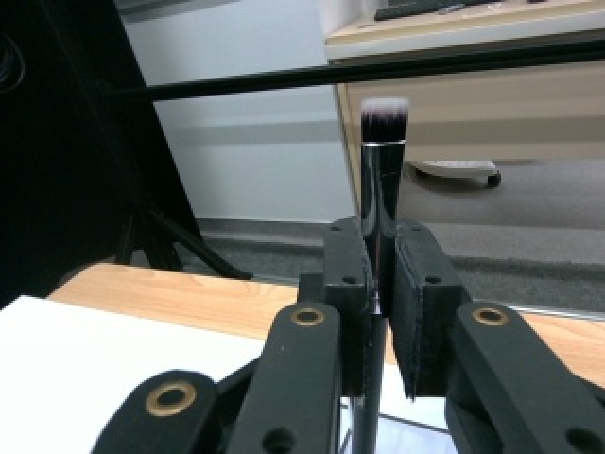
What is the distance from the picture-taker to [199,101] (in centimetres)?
153.4

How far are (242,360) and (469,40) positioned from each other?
3.355 feet

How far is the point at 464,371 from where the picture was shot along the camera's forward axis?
68 mm

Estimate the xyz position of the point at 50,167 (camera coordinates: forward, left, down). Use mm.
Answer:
(1365, 795, -189)

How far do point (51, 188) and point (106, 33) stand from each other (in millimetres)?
516

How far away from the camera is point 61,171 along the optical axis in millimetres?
1392

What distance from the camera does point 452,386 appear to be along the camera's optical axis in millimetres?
73

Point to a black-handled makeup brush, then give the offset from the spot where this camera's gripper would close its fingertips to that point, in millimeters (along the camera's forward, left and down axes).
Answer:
(379,161), offset (-23, 2, -21)

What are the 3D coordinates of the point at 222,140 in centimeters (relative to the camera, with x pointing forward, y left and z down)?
(158.9, 30.0, -32.7)

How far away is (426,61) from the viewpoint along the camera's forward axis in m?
0.855

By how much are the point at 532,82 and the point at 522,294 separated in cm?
61.0

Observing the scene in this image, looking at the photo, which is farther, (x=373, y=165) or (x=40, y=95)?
(x=40, y=95)

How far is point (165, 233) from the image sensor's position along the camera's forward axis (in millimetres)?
1628

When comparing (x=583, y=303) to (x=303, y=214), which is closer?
(x=583, y=303)

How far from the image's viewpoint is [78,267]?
1.486m

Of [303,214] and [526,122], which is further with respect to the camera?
[303,214]

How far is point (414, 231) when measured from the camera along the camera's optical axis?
0.098 m

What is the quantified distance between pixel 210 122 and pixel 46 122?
0.511 meters
